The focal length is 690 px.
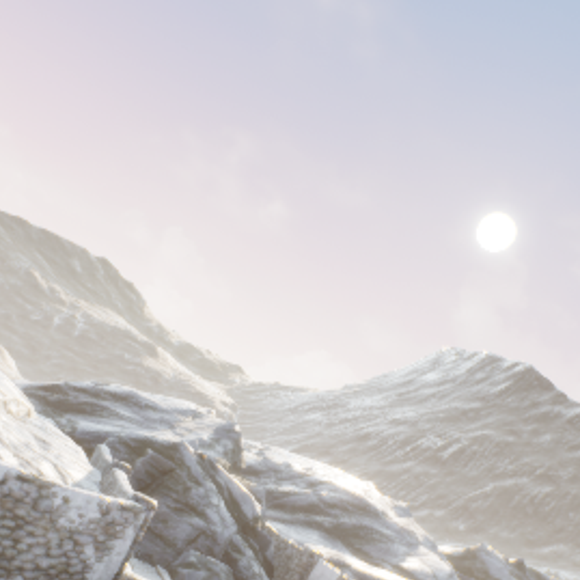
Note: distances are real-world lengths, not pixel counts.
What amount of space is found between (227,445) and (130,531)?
60.9 feet

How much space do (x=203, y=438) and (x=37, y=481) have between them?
62.7 ft

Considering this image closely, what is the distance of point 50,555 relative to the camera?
1543cm

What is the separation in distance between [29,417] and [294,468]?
55.4ft

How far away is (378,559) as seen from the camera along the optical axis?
35422mm

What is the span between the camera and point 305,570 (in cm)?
2615

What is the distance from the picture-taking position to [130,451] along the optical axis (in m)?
29.1

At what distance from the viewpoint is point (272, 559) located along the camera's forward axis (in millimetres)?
28446

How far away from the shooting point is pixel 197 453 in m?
29.2

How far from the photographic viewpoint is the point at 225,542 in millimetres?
26181

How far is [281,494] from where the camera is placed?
36647 millimetres

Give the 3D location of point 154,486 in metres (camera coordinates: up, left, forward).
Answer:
(-8.32, 5.65, 27.49)

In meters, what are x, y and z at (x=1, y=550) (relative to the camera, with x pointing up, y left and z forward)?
(-5.87, 6.44, 14.38)

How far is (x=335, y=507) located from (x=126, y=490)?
20534 mm

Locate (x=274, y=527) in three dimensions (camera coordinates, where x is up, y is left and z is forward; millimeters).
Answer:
(-12027, 750, 32781)

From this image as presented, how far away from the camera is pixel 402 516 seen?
42103 millimetres
